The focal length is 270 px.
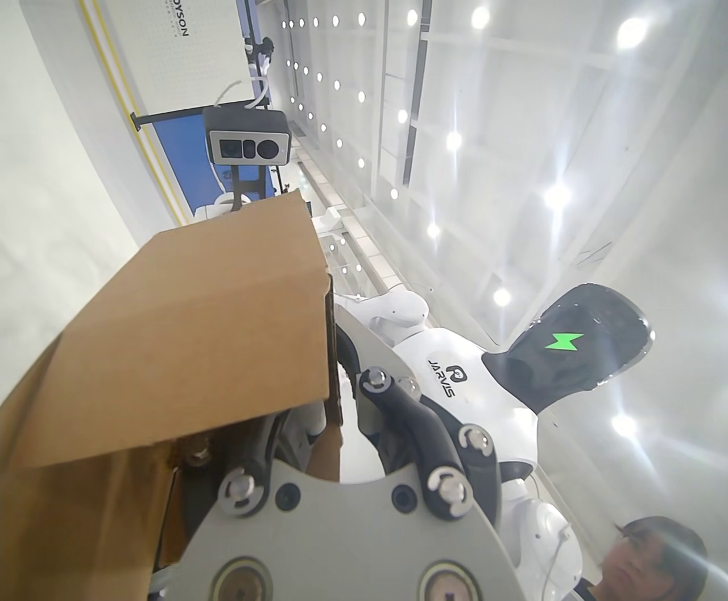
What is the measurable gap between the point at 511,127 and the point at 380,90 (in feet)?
9.714

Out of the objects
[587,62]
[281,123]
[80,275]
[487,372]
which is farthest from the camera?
[587,62]

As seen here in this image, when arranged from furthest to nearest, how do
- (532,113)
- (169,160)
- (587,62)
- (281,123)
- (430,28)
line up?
(430,28) > (532,113) > (587,62) > (169,160) > (281,123)

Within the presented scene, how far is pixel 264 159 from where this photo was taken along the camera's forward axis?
9.16 inches

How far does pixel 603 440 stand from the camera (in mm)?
3610

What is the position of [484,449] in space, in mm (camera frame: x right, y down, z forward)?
(36, 38, 71)

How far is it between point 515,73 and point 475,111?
71.1cm

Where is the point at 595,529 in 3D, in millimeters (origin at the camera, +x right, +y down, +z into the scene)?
(3739, 3366, 3662)

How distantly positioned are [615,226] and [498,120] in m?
2.227

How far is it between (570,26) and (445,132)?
6.997 feet

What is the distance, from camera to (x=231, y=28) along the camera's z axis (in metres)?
1.940

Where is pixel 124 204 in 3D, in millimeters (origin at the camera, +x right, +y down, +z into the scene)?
(-1736, -783, 2022)

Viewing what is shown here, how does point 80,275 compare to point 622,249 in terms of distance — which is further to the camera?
point 622,249

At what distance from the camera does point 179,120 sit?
7.482 feet

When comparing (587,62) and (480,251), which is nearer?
(587,62)

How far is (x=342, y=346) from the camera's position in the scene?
106 millimetres

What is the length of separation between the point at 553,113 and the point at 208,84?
13.473 feet

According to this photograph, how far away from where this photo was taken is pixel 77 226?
0.387m

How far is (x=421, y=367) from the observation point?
1.548 ft

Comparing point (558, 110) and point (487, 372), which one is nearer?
point (487, 372)

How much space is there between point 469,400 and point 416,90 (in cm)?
614.7

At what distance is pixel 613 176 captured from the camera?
317.6 centimetres

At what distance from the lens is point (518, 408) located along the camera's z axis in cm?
45.5
